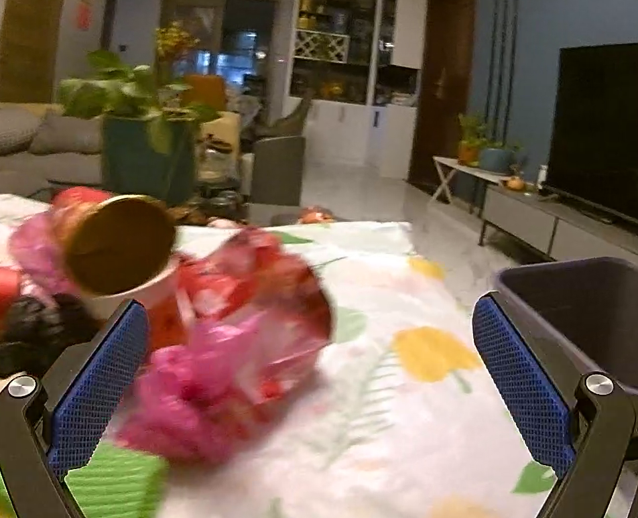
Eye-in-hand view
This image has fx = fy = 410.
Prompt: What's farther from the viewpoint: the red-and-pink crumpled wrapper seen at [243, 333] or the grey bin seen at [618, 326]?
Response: the grey bin

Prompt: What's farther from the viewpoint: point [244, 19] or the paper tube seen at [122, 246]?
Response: point [244, 19]

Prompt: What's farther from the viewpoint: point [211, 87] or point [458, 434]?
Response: point [211, 87]

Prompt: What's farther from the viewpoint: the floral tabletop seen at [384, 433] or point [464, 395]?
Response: point [464, 395]

